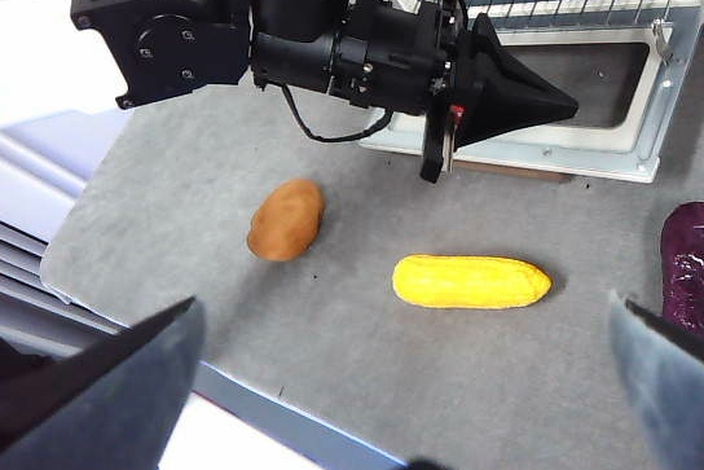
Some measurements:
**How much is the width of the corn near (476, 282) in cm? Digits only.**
4.0

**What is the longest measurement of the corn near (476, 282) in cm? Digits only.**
13.0

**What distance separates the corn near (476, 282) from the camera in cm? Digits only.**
45.2

